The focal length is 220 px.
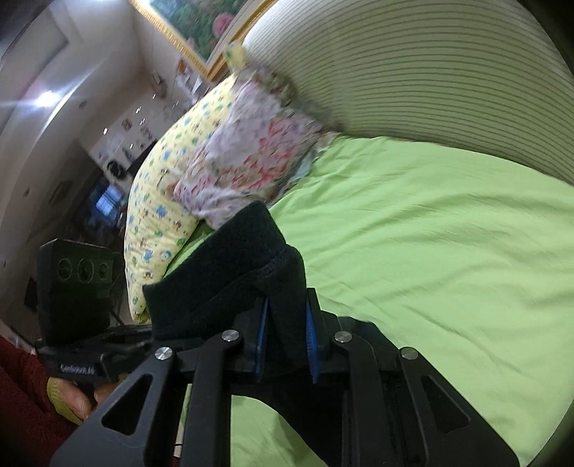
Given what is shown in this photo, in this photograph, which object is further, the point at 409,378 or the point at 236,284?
the point at 236,284

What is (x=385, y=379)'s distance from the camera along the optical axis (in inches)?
2.48

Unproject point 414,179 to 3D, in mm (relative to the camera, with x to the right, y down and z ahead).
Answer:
(192, -87, 282)

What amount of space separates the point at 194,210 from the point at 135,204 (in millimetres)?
222

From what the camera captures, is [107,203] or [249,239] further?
[107,203]

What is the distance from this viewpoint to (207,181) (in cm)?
48.8

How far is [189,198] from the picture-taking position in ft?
1.64

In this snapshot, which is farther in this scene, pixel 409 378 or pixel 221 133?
pixel 221 133

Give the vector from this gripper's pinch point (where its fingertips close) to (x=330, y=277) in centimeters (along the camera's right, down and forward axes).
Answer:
(6.2, 1.9, 17.4)

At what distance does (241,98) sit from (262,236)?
1.536ft

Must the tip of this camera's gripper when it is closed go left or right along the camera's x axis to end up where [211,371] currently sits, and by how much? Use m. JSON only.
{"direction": "left", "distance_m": 0.025}

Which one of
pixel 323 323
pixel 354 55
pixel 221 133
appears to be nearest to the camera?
pixel 323 323

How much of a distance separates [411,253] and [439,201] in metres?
0.08

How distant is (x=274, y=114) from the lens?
0.44 metres

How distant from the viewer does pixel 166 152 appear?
54.0 centimetres

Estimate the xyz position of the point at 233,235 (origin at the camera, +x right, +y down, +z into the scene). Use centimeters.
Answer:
(-2.6, -0.1, 11.0)

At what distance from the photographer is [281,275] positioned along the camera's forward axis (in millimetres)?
112

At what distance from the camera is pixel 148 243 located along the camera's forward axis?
50.9 cm

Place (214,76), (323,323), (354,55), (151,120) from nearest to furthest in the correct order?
1. (323,323)
2. (354,55)
3. (214,76)
4. (151,120)

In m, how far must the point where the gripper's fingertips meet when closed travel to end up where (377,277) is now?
0.18

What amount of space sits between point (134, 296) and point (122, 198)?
254.3 centimetres

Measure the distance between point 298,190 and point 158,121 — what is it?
8.647 ft

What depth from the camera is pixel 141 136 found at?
2076 millimetres

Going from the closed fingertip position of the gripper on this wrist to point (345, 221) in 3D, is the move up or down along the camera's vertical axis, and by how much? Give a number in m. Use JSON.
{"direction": "up", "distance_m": 0.062}

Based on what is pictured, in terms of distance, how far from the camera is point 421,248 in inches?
9.53

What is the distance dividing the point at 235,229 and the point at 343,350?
75 millimetres

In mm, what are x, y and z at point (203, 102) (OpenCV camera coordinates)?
(-260, -430, 576)
